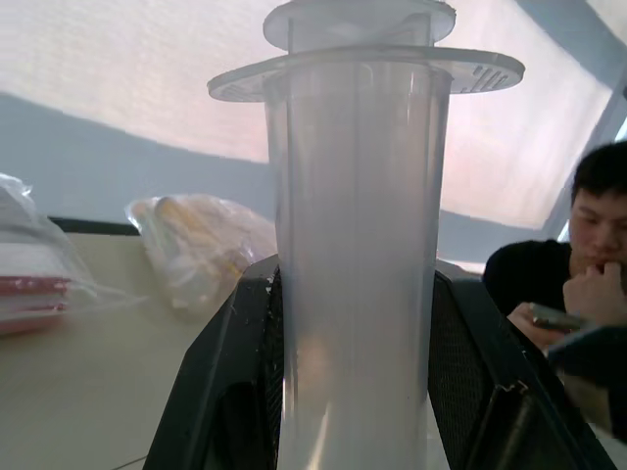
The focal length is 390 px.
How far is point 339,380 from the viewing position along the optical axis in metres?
0.09

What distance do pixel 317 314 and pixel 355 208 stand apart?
0.080 ft

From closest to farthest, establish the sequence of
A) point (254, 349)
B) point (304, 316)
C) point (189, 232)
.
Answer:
point (254, 349) < point (304, 316) < point (189, 232)

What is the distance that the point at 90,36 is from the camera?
624 millimetres

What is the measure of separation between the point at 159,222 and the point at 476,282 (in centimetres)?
53.2

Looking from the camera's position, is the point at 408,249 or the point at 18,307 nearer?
the point at 408,249

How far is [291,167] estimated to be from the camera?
7.8 centimetres

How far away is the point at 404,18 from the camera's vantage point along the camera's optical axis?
0.07 meters

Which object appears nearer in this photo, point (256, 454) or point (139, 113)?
point (256, 454)

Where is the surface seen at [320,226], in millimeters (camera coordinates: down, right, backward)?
(-2, 1, -77)

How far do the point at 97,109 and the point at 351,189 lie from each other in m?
0.76

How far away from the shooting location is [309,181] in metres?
0.08

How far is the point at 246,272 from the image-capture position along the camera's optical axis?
0.09 m

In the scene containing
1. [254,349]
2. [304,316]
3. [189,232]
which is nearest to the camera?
[254,349]

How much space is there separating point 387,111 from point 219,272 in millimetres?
425

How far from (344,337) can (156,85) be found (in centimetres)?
77.0

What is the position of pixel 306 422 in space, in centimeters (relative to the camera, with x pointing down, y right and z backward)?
(4.3, -0.2, -9.0)

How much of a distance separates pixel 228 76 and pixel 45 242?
0.42m

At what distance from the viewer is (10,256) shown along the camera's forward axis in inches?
13.66

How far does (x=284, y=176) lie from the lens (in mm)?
79

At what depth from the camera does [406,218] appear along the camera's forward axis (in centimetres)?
7.6

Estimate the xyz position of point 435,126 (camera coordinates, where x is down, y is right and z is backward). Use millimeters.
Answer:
(-22, 24, -75)

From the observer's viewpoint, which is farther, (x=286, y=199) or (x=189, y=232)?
(x=189, y=232)
